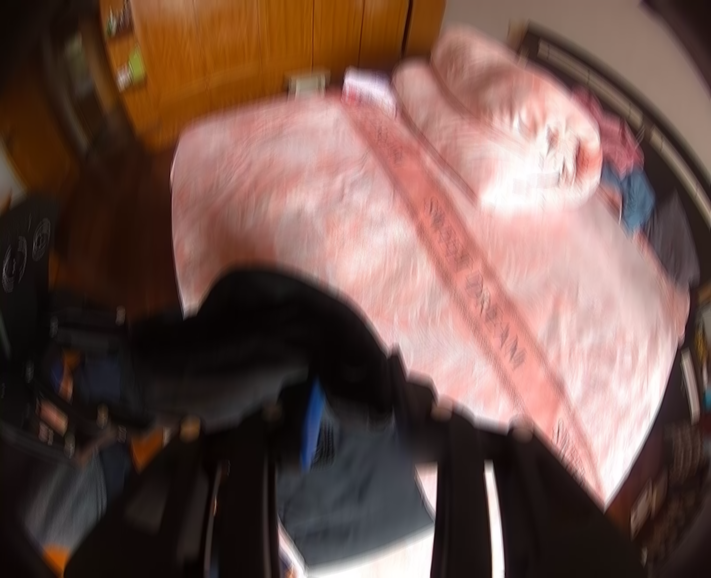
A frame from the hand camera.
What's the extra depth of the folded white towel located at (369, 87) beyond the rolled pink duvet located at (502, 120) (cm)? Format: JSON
{"answer_cm": 33.1}
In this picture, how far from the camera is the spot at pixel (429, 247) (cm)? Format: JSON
{"answer_cm": 56.2}
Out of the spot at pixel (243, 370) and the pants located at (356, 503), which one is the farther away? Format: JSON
{"answer": "pants located at (356, 503)"}
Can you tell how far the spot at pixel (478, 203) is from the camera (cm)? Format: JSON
{"answer_cm": 64.6}
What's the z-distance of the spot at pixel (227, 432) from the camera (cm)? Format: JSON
{"answer_cm": 6.8}
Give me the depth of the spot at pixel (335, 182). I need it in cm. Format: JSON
{"answer_cm": 63.1}
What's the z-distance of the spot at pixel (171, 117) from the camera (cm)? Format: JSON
{"answer_cm": 134.2}
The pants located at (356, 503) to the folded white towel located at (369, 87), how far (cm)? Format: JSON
{"answer_cm": 117.9}
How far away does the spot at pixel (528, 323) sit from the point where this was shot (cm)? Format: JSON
{"answer_cm": 49.9}
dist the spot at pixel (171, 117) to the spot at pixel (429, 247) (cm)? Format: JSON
{"answer_cm": 207.1}
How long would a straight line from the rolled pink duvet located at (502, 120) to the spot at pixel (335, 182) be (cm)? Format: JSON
{"answer_cm": 44.4}
